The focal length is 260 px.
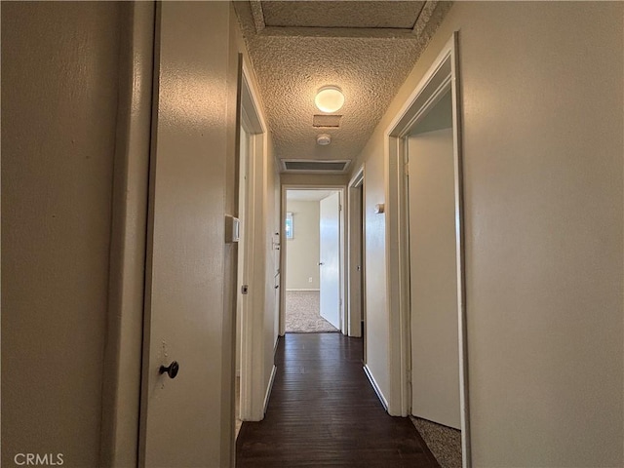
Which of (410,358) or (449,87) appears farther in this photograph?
(410,358)

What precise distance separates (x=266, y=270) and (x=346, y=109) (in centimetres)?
138

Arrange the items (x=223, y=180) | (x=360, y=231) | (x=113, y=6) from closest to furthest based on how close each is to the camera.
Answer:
(x=113, y=6), (x=223, y=180), (x=360, y=231)

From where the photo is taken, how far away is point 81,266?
42 centimetres

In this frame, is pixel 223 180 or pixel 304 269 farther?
pixel 304 269

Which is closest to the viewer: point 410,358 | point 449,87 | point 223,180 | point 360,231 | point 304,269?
point 223,180

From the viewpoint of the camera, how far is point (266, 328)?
6.55ft

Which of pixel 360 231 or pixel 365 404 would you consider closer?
pixel 365 404

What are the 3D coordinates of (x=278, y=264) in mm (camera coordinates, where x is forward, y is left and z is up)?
(3289, 431, -394)

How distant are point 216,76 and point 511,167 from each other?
1.01 m

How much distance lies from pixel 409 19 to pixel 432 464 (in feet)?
7.55

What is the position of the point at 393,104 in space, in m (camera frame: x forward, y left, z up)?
(1.80, -0.57, 0.91)

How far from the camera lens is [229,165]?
3.65 feet

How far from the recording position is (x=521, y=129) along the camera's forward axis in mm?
729

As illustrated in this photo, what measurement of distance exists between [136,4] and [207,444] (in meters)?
1.20

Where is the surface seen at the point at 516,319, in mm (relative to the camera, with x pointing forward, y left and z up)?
(756, -602, -251)

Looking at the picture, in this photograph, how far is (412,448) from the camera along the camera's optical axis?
1572 mm

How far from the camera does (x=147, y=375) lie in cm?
53

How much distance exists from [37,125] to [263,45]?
4.04 ft

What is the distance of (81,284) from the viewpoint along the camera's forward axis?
1.37ft

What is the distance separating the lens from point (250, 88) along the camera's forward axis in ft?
4.55

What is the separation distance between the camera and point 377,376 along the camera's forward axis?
7.10ft

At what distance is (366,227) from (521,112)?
6.43ft
